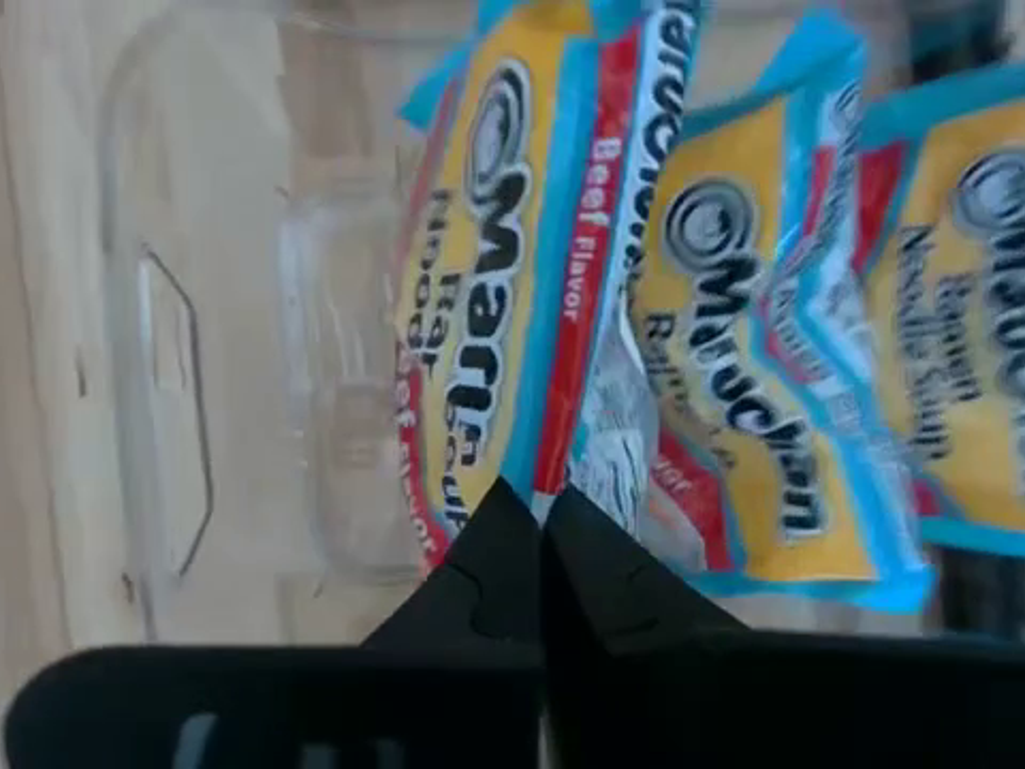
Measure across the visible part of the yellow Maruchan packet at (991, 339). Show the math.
Physical span ≈ 13.3 cm
Opposite edges: (991, 69), (991, 550)
Span in pixels = 550 − 69 = 481 px
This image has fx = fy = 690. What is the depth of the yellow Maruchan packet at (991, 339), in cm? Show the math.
Depth = focal length × physical span / span in pixels = 690 × 13.3 / 481 = 19.1 cm
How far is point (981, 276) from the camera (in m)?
0.18
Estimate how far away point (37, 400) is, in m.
0.25
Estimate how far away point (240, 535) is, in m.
0.25
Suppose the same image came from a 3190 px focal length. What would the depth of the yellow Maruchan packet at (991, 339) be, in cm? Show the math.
Depth = focal length × physical span / span in pixels = 3190 × 13.3 / 481 = 88.2 cm
